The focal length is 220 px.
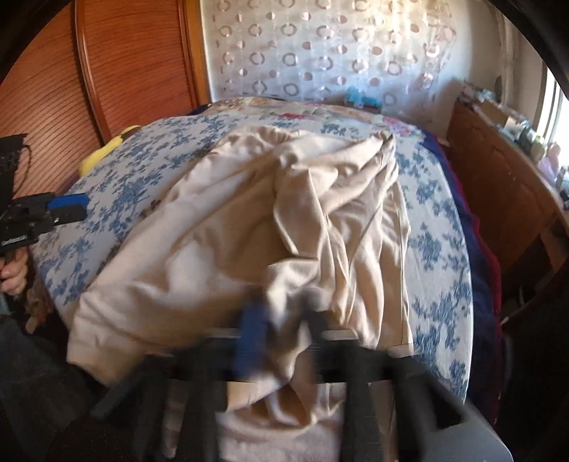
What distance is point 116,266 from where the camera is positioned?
0.150 metres

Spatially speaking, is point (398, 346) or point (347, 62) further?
point (347, 62)

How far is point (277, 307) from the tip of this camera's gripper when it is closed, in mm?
22

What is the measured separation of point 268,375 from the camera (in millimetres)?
100

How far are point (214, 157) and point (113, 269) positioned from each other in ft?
0.572

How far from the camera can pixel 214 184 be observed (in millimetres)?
218

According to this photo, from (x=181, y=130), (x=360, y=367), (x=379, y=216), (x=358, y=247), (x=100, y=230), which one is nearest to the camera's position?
(x=360, y=367)

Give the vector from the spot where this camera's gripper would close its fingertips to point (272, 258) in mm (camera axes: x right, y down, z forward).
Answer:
(-5, -20, 23)

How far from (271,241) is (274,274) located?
0.161ft

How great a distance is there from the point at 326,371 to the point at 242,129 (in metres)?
0.316

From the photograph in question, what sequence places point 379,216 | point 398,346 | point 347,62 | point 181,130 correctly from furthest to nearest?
point 347,62, point 181,130, point 379,216, point 398,346

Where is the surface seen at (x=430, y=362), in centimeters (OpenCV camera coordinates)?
(11.6, 9.7, 11.6)

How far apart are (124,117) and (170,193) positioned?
0.974 m

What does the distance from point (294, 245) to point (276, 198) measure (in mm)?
45

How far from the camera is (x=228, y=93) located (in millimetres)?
1957

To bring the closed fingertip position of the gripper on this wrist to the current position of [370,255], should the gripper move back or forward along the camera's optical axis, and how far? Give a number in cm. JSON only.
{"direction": "forward", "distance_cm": 2.8}

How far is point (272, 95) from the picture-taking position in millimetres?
1858

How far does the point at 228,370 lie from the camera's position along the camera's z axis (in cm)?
6.4

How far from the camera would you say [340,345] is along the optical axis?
70mm

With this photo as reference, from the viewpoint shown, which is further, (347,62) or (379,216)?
(347,62)

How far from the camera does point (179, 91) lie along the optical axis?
102.7 centimetres

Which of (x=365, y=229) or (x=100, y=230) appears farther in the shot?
(x=100, y=230)

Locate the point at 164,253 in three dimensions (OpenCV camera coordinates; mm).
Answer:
(-96, 15, 168)

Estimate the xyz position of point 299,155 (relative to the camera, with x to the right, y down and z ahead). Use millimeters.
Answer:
(22, -81, 212)

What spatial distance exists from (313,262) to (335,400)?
88 mm

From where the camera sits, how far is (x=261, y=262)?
0.499 feet

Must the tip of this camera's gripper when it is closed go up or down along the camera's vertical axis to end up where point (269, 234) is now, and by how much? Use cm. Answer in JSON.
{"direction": "up", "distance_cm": 3.7}
